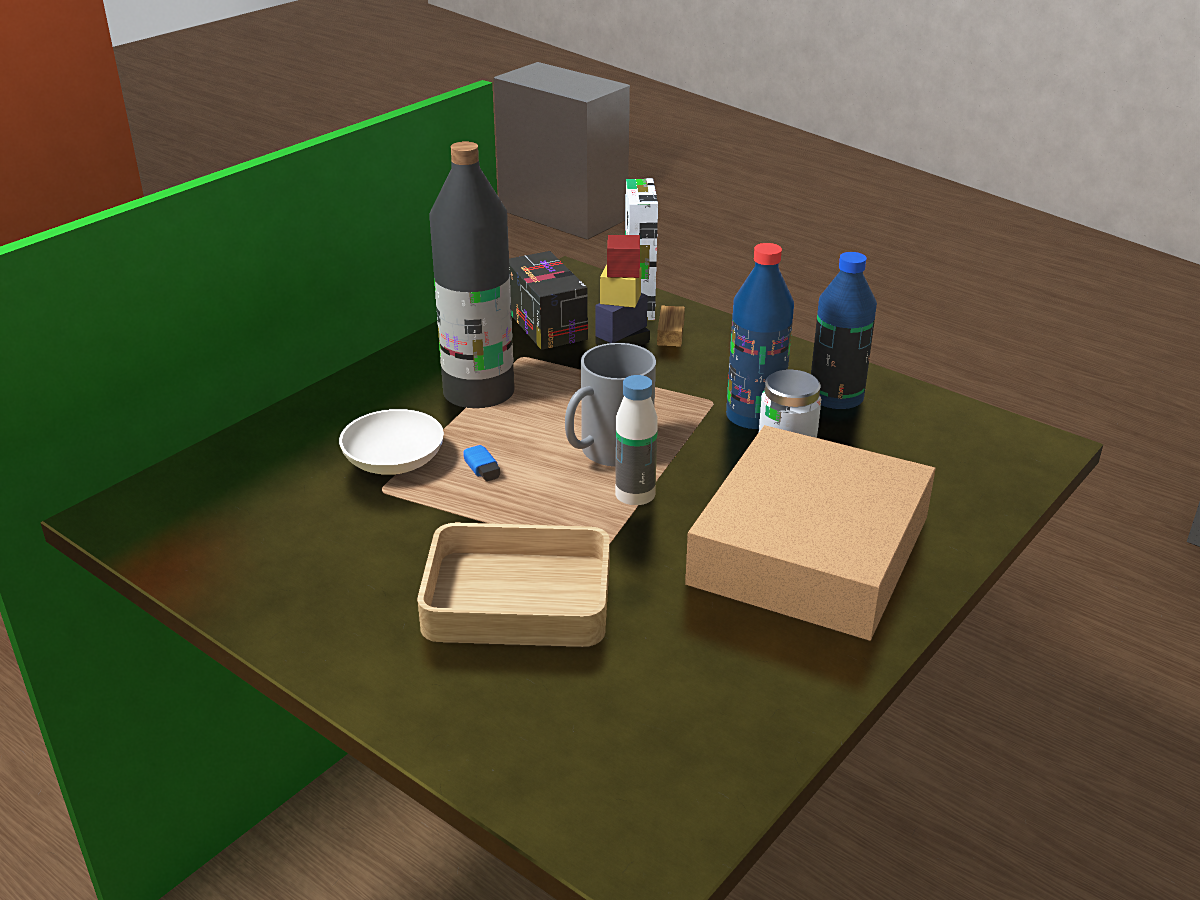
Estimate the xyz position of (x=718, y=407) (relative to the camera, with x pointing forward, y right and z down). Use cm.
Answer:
(153.1, 14.3, -5.1)

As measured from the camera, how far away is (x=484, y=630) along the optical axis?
1171mm

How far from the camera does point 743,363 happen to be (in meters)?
1.451

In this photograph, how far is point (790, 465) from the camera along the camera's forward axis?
4.300 ft

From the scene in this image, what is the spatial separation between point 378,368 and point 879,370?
0.636m

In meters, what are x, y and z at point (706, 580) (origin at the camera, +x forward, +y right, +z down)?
(1.236, 0.104, 0.127)

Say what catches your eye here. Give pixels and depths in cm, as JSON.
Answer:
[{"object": "block", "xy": [620, 320], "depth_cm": 162.2}, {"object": "mug", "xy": [605, 396], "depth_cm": 137.6}]

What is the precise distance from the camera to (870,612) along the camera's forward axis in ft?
3.824

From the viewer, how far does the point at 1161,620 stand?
2.433 meters

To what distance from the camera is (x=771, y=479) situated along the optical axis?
1.289m

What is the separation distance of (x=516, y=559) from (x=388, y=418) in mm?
286

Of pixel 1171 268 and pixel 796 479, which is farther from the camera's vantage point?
pixel 1171 268

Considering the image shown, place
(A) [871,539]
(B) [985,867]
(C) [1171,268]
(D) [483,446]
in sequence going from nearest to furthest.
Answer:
(A) [871,539]
(D) [483,446]
(B) [985,867]
(C) [1171,268]

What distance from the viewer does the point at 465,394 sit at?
1518 millimetres

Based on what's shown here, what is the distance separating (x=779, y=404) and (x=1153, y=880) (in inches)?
43.69

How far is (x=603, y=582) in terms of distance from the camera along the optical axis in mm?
1196

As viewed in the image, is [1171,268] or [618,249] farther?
[1171,268]

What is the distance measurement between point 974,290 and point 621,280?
229.1 centimetres
